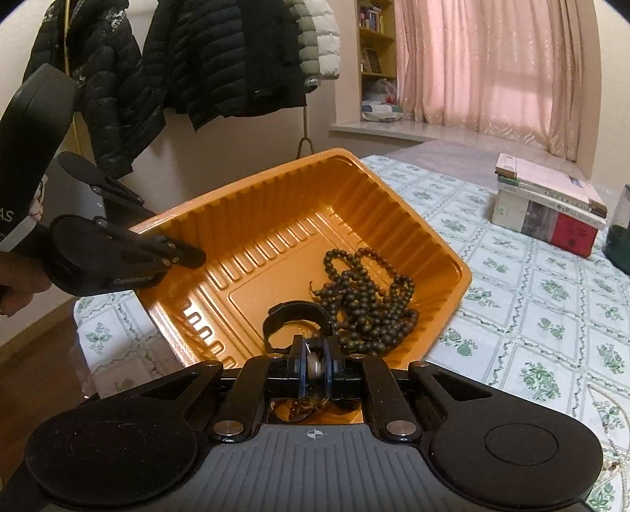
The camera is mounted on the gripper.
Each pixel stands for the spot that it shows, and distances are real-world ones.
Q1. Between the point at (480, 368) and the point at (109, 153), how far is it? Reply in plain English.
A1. The direct distance between the point at (109, 153) and the point at (480, 368) works out to 0.98 meters.

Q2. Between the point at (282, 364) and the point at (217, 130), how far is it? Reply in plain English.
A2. The direct distance between the point at (217, 130) and the point at (282, 364) works out to 1.46 meters.

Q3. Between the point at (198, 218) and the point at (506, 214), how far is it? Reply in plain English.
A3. The direct distance between the point at (506, 214) and the point at (198, 218) works out to 0.51 meters.

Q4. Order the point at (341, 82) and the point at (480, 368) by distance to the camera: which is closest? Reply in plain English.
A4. Comparing the point at (341, 82) and the point at (480, 368), the smaller distance from the camera belongs to the point at (480, 368).

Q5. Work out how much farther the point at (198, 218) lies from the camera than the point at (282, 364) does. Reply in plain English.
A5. The depth offset of the point at (198, 218) relative to the point at (282, 364) is 0.13 meters.

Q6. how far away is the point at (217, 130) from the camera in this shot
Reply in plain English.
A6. The point at (217, 130) sits 1.28 meters from the camera.

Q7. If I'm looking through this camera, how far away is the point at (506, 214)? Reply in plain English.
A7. The distance from the camera to the point at (506, 214) is 0.45 meters.

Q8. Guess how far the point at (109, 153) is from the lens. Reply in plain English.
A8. Measured from the camera, the point at (109, 153) is 0.66 meters away.

